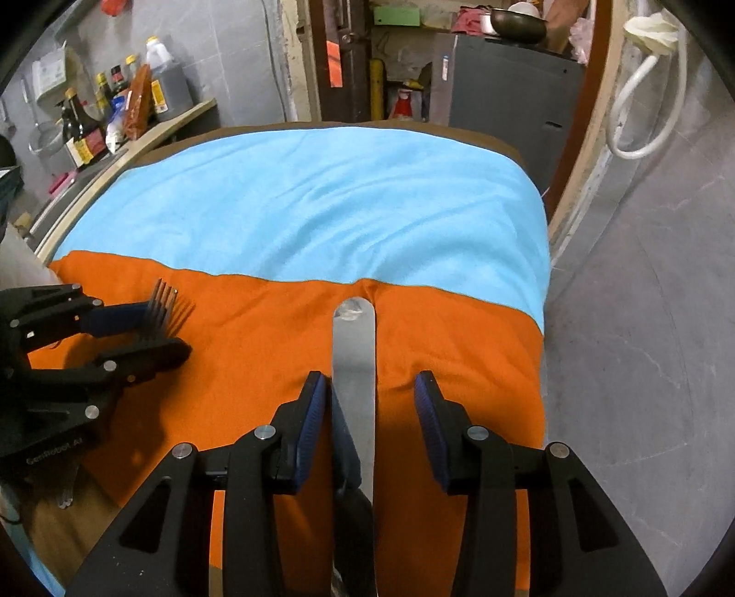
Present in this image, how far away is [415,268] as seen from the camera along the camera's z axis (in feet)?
0.49

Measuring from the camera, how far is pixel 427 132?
0.20m

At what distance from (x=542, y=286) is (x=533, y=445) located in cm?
10.4

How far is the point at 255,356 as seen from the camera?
0.13 meters

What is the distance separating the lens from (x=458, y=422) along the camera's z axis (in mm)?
84

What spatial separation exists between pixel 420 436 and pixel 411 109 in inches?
62.87

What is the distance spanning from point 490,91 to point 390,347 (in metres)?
0.95

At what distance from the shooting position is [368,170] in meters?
0.18

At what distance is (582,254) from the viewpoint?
65.5 cm

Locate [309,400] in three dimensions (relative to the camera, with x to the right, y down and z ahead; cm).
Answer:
(-2.0, 3.4, 9.7)

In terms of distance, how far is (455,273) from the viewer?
14.8 centimetres

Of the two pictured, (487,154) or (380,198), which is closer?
(380,198)

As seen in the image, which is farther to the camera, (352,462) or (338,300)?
(338,300)

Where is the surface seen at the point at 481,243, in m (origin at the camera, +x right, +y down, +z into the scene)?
(0.068, -0.037, 0.153)

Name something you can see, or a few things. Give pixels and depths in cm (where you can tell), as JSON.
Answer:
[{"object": "side shelf", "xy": [152, 133], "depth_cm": 40.3}, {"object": "metal bowl", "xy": [519, 25]}, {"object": "desk", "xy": [500, 139]}]

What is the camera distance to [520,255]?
0.15 m

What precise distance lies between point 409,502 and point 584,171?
77.4cm

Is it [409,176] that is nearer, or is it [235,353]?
[235,353]
